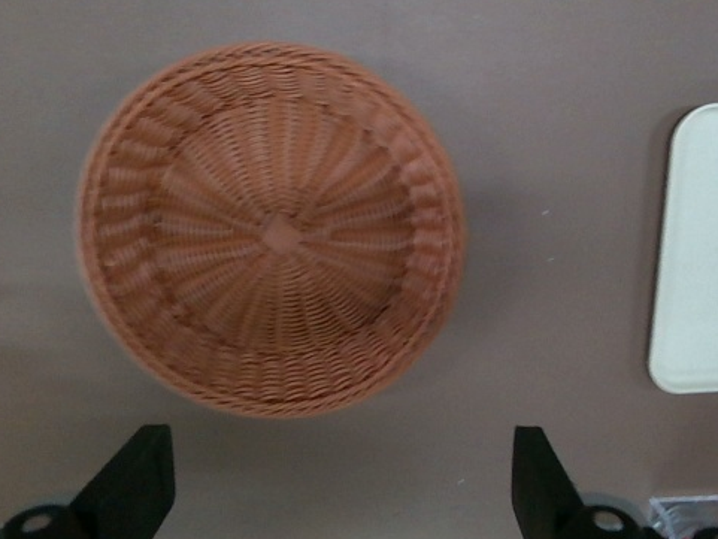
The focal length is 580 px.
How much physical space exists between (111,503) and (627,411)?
535 mm

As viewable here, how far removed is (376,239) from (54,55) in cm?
29.2

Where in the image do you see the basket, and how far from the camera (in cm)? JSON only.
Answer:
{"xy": [273, 229], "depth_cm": 48.2}

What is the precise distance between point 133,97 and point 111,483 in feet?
1.157

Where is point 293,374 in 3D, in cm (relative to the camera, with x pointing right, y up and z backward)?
(-5.5, -8.9, -50.1)

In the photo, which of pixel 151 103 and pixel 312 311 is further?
pixel 312 311

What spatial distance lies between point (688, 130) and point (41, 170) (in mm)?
540

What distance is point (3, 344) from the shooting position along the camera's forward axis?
0.528m

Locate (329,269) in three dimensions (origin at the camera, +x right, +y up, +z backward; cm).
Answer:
(-2.5, 0.0, -49.1)

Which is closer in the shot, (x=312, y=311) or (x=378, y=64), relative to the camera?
(x=378, y=64)

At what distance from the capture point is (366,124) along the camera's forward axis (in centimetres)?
45.3

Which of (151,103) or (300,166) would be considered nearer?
(151,103)

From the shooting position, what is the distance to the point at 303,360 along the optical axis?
50.8 centimetres

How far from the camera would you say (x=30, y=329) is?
52.4 centimetres

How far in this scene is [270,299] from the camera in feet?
1.629

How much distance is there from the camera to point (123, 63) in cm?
46.0

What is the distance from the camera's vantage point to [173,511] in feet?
1.892

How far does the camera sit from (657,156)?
18.86 inches
